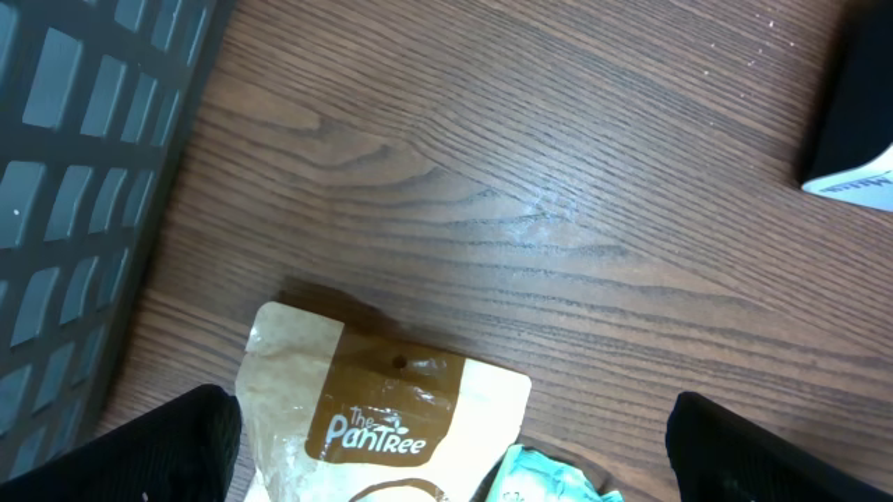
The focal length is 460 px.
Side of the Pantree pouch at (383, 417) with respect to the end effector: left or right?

left

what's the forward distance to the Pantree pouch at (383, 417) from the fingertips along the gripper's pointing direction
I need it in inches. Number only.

3.8

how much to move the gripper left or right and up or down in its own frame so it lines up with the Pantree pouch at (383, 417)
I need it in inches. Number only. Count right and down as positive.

[-1.3, 4.1]

